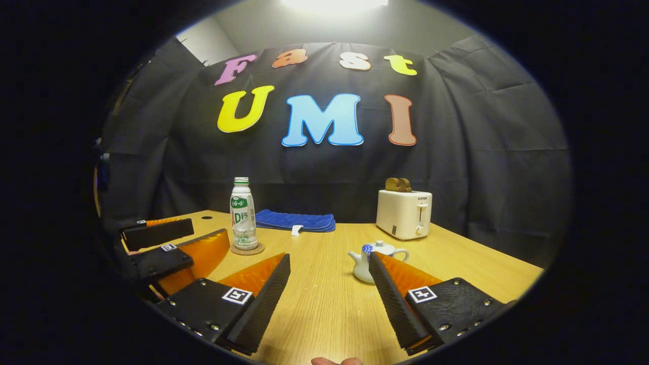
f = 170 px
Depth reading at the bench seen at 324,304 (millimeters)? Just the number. 182
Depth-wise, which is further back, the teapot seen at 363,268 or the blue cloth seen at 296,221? blue cloth
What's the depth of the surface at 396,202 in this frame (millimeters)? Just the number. 476
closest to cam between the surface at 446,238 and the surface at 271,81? surface at 446,238
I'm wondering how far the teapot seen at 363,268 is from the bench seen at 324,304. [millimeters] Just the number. 101
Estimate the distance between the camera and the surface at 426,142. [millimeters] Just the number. 678
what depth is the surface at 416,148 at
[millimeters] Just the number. 685
